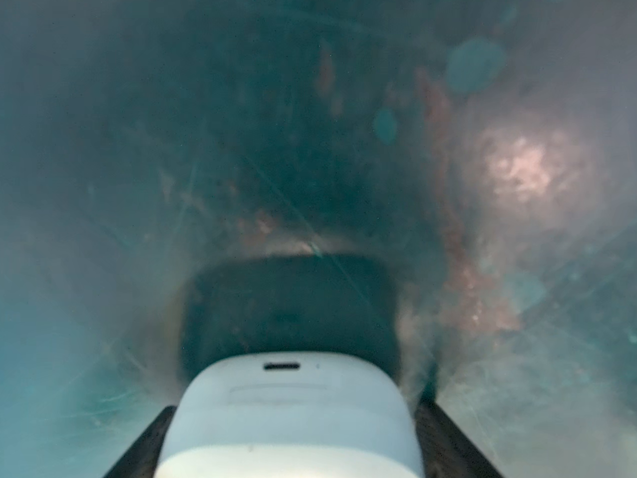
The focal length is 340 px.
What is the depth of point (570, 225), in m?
0.063
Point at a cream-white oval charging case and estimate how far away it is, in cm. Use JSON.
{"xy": [290, 458], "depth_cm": 6.4}
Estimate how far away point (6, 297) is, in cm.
8.3
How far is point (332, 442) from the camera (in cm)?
6.3
